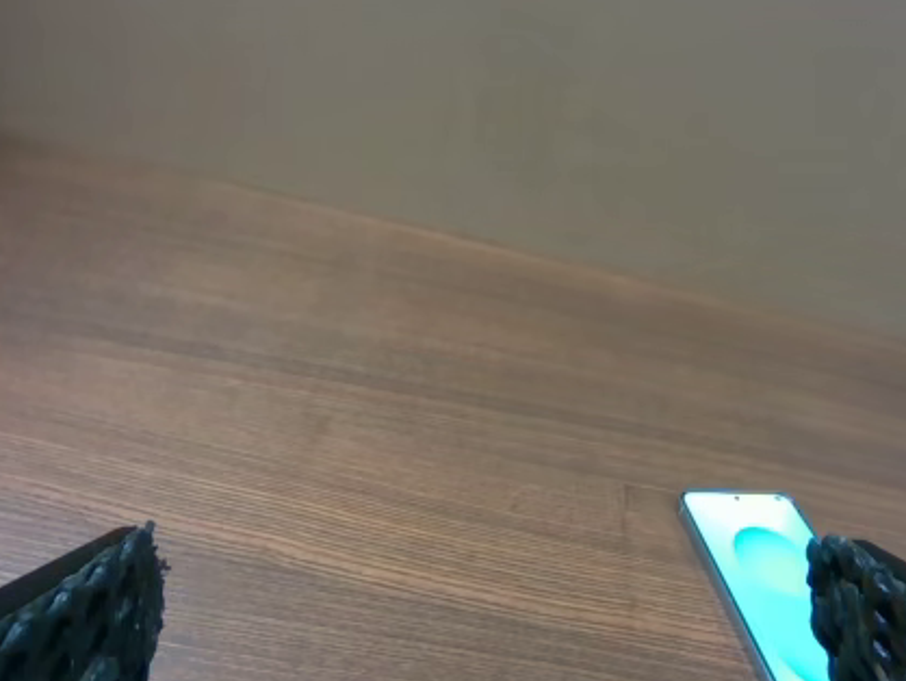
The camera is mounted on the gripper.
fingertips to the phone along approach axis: 21.4 cm
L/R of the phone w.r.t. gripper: right
